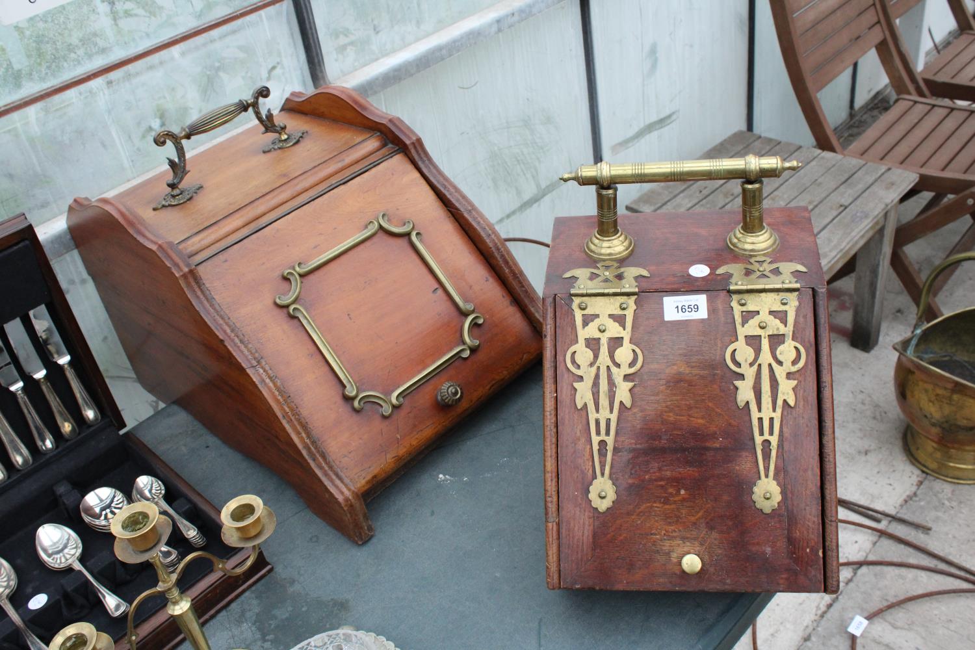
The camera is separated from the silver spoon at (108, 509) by one hundred fifty-three centimetres.
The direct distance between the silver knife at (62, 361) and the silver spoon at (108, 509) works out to eighteen centimetres.
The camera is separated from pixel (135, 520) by one hundred twenty-two centimetres.
